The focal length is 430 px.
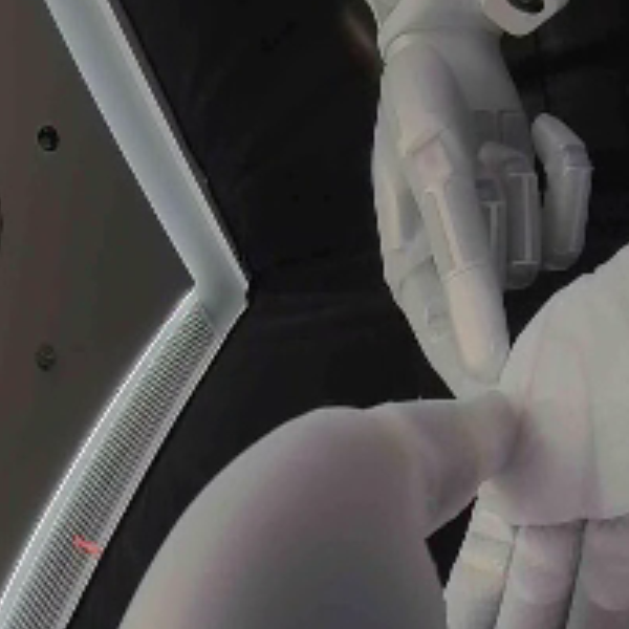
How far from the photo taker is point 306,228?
1.544 metres

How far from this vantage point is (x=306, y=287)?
162.8 centimetres

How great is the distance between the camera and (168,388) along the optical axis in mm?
1492

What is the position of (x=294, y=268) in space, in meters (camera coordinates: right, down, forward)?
(-0.079, -0.141, 1.665)

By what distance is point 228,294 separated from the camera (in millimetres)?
1701

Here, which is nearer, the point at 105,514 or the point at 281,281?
the point at 105,514

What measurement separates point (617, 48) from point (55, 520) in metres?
1.875

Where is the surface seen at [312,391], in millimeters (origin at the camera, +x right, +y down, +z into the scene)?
(-6, 177, 1232)

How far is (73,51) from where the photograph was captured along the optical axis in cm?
126.5

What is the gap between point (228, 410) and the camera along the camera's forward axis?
4.540 ft

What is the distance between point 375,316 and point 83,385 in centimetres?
94.4

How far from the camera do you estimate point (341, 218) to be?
4.805 feet

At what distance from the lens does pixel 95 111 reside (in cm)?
132.9

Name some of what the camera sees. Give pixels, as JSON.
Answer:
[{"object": "mask", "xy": [614, 372]}]

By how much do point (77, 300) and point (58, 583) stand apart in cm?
71.3

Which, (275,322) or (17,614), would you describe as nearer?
(17,614)

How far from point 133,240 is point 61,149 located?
0.345 meters
